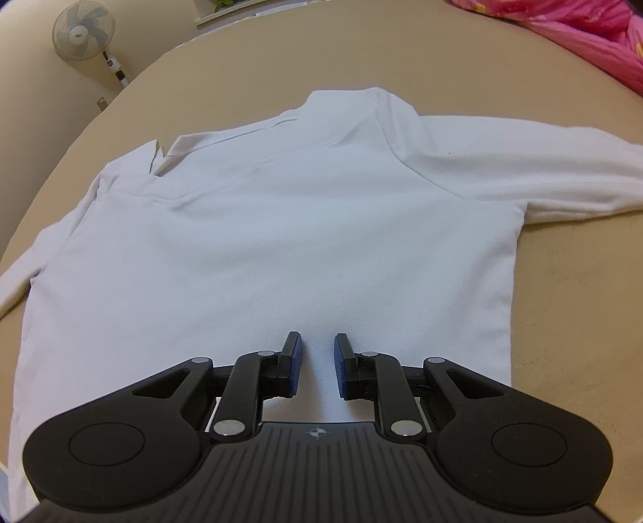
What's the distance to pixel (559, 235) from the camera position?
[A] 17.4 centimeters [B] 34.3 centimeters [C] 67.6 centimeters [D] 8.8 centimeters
A
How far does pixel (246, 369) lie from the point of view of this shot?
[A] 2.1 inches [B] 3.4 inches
B
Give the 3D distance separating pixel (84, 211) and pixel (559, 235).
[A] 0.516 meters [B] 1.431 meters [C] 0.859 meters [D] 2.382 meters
A
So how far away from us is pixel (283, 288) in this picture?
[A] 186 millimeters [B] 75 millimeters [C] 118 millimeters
A
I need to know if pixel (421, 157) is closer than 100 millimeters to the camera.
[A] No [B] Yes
A
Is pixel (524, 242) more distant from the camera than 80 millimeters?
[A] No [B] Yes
B
